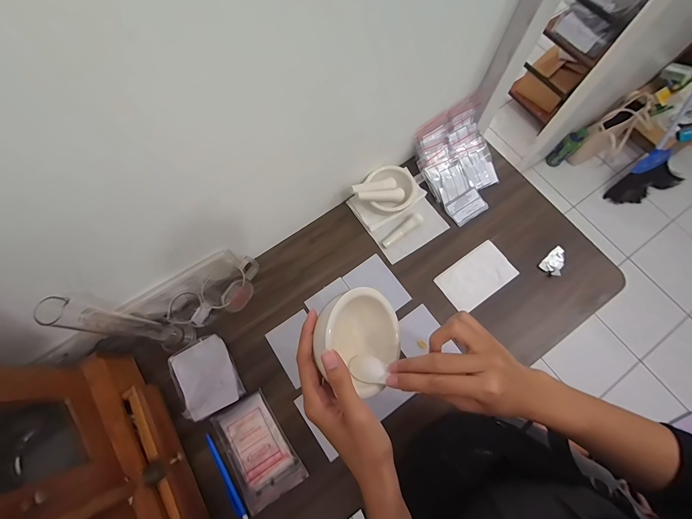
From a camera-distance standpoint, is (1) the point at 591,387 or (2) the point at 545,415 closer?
(2) the point at 545,415

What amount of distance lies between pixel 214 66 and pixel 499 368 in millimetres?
559

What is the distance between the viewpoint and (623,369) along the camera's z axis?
1.296 metres

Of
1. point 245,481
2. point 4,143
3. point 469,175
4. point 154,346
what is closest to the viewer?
point 4,143

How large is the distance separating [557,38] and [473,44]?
1.171 m

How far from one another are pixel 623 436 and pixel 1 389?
24.04 inches

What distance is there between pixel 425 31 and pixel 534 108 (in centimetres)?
134.8

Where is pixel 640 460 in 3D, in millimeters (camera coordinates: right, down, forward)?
(264, 180, 286)

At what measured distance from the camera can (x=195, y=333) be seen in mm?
585

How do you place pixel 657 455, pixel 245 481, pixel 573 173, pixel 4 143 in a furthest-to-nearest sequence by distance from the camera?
pixel 573 173, pixel 245 481, pixel 4 143, pixel 657 455

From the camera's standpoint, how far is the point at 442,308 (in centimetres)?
58.8

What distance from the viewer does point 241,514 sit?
488 millimetres

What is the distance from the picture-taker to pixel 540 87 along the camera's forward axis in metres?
1.473

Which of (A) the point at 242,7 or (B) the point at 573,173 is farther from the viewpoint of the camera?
(B) the point at 573,173

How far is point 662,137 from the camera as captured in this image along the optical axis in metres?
1.472

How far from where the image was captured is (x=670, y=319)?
1.335 meters

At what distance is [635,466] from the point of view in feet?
0.949

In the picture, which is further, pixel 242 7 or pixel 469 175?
pixel 469 175

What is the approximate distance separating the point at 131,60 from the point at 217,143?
14.7cm

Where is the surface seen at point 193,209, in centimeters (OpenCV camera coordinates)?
(-24.3, -7.9, 50.9)

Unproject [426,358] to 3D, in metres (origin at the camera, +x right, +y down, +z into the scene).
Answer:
(0.070, 0.087, 0.280)

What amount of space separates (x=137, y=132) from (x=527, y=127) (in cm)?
172.0

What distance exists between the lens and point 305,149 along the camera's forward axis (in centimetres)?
55.9
